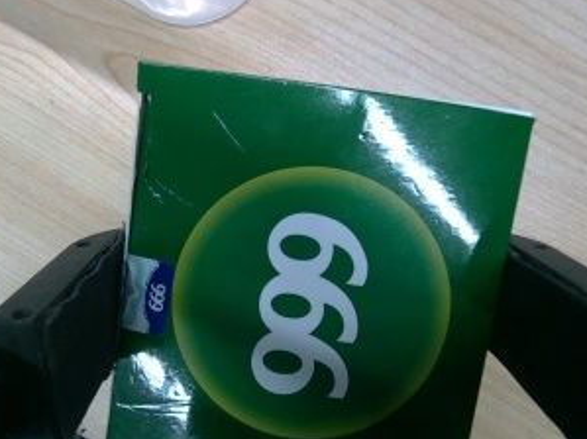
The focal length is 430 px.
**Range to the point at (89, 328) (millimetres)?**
70

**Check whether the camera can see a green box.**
yes

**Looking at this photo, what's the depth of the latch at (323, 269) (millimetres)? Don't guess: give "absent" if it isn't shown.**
absent

